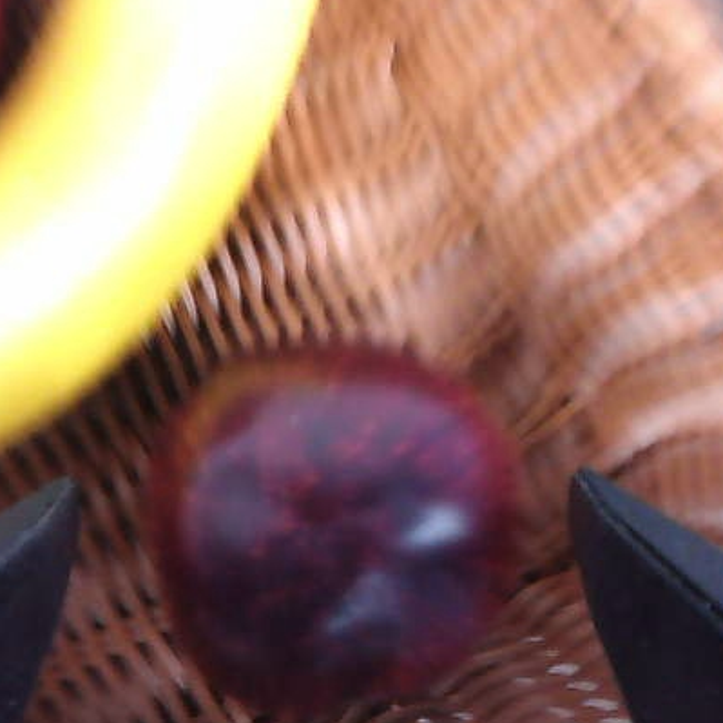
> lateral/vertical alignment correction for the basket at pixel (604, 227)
right 5.2 cm / up 2.9 cm
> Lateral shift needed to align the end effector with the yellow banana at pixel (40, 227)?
left 4.8 cm
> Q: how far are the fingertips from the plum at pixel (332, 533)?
0.5 cm
